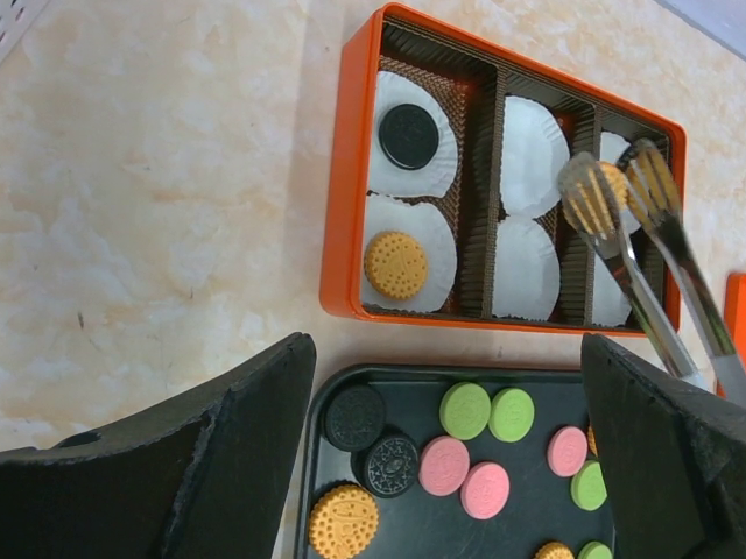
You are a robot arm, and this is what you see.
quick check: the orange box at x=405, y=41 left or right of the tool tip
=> left
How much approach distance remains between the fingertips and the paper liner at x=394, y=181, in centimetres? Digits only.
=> 20.7
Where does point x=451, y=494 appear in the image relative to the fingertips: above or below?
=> Below
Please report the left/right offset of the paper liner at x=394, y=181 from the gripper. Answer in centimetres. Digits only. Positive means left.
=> 3.7
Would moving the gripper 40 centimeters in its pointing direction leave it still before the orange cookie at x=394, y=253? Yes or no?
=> No
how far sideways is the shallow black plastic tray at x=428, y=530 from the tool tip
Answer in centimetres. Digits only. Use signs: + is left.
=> 1.3
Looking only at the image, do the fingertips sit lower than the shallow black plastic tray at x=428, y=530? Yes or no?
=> No
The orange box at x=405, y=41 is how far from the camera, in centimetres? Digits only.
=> 34.7
